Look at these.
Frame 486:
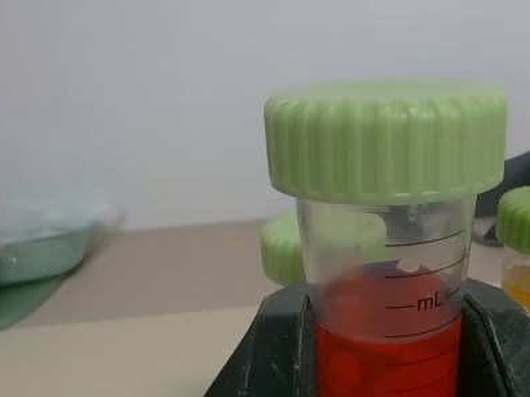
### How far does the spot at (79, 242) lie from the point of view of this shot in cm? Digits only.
49

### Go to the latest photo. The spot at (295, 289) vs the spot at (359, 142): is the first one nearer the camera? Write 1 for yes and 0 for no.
0

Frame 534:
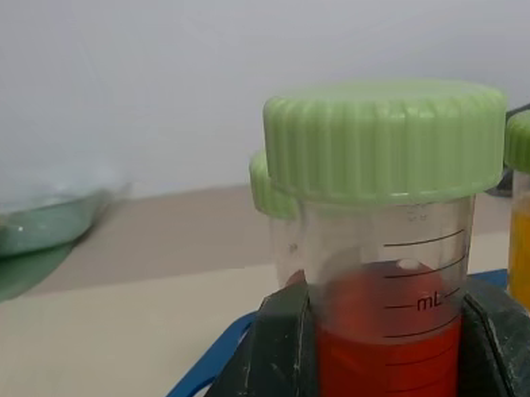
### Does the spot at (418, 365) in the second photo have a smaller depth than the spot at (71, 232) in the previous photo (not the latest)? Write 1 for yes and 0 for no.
1

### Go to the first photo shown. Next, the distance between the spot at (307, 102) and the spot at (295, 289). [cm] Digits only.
3

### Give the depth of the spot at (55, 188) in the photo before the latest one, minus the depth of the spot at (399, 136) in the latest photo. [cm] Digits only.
49

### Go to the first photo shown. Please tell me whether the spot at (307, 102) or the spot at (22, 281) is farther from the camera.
spot at (22, 281)

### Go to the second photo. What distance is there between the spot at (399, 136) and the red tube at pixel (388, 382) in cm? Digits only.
4

